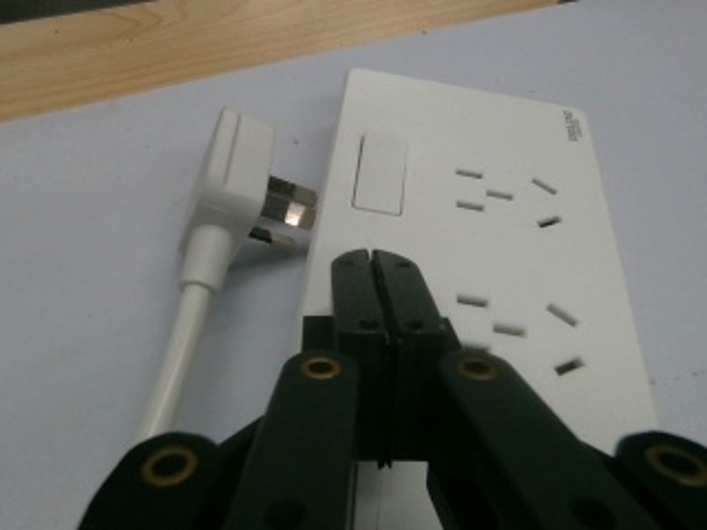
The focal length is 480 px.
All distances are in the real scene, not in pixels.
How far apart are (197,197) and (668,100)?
217 millimetres

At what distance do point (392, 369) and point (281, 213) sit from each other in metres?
0.072

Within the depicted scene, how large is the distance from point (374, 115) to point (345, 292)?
8.6 centimetres

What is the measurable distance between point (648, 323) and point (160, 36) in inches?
9.68

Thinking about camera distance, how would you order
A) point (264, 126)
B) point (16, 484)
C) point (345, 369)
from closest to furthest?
point (345, 369), point (16, 484), point (264, 126)

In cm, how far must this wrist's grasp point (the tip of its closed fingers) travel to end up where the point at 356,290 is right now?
2.4

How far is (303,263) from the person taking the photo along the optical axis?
150mm

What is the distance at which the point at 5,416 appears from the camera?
0.113m

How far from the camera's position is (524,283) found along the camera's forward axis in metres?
0.128

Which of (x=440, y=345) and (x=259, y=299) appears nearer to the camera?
(x=440, y=345)

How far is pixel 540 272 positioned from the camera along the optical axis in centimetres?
13.1

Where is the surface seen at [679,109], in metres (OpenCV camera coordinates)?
(0.145, -0.069, 0.223)

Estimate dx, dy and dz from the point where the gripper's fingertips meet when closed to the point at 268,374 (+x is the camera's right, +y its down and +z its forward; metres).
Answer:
(-0.025, 0.022, 0.016)

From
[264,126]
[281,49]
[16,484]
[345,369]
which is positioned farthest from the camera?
[281,49]

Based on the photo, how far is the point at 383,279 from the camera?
0.308 feet

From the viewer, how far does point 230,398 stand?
12.5 centimetres

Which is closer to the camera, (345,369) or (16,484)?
(345,369)

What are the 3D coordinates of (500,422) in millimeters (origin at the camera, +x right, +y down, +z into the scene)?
(18, 20, 61)

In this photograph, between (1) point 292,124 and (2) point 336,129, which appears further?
(1) point 292,124

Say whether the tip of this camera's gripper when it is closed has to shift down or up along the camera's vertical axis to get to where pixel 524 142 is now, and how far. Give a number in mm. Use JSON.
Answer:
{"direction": "up", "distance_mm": 47}

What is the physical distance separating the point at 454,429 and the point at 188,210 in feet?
0.332

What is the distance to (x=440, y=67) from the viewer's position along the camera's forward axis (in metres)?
0.215

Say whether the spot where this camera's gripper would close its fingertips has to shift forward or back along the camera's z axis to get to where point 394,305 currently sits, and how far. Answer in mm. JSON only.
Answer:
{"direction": "back", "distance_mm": 31}

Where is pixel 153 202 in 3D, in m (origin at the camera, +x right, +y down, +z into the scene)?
(-0.066, -0.021, 0.155)

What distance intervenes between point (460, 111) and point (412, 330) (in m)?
0.108

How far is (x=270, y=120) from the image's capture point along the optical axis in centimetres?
18.3

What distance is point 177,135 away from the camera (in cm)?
17.2
